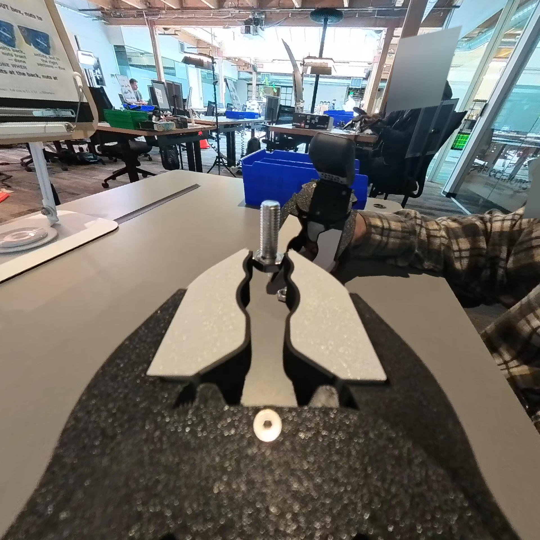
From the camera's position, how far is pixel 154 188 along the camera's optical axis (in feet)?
2.052

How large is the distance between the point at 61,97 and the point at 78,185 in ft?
11.007

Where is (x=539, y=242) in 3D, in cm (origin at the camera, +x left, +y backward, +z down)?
(-33.8, -28.5, -3.4)

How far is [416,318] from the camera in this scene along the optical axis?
0.281 m

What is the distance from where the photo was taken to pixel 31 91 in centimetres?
30.1

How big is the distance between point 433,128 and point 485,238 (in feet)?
5.023

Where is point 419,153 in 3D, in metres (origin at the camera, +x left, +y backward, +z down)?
(-0.994, -1.506, -0.771)

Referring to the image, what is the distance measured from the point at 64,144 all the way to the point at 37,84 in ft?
16.997

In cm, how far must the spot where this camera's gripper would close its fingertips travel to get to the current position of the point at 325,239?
16.0

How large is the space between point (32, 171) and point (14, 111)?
427.6cm

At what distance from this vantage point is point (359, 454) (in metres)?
0.045

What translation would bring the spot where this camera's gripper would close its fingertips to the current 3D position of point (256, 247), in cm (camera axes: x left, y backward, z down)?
(2.4, -25.6, -3.0)

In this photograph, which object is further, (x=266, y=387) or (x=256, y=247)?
(x=256, y=247)

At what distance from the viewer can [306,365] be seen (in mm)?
68

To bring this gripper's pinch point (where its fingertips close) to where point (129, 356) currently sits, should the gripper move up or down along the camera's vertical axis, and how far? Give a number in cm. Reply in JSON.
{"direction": "down", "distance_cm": 3.6}

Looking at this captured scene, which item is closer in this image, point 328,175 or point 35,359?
point 35,359

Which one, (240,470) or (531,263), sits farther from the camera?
(531,263)

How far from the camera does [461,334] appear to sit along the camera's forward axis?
265mm

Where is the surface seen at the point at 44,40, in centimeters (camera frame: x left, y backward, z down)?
(30.8, -31.0, -31.4)

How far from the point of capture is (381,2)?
490.0 centimetres

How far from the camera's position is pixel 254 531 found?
0.037 m

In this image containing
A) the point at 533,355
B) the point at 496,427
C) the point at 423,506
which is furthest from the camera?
the point at 533,355

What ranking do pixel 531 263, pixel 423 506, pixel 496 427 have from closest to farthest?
pixel 423 506 → pixel 496 427 → pixel 531 263

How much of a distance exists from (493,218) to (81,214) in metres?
0.727

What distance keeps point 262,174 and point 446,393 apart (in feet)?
1.590

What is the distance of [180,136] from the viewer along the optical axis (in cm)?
238.2

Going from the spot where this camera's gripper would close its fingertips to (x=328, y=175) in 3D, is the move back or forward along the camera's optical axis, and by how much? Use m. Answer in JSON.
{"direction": "forward", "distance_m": 0.133}
